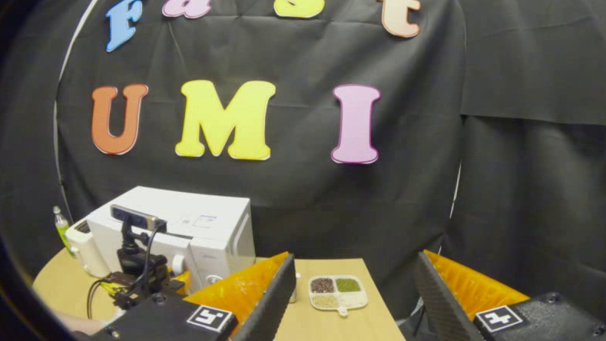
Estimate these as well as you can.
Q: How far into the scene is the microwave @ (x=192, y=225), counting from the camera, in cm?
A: It's about 54.6 centimeters away.
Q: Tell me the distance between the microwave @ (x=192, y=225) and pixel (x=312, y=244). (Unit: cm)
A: The distance is about 51.7 centimeters.
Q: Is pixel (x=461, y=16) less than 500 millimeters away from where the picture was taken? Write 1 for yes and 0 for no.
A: 0
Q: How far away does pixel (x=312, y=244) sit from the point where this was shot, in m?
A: That's 0.922 meters.
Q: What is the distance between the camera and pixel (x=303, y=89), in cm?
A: 80.6 centimeters from the camera.
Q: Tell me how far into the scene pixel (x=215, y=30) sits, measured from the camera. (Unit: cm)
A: Somewhere near 73.0 centimeters.
